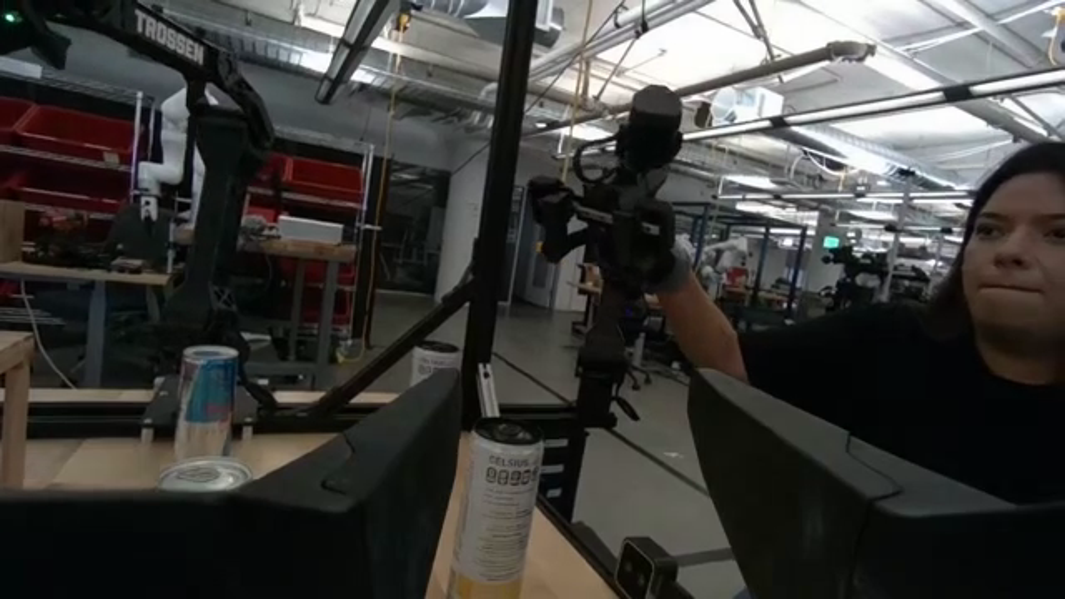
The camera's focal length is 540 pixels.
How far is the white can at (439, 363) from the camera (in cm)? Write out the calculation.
Actual span: about 5.6 cm
Edge pixels: (413, 363), (460, 363)
Span in the image = 460 - 413 = 47 px
Depth = focal length * actual span / span in the image = 540 * 5.6 / 47 = 64.3 cm
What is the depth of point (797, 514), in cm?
7.2
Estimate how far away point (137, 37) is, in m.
0.504
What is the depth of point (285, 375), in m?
3.120
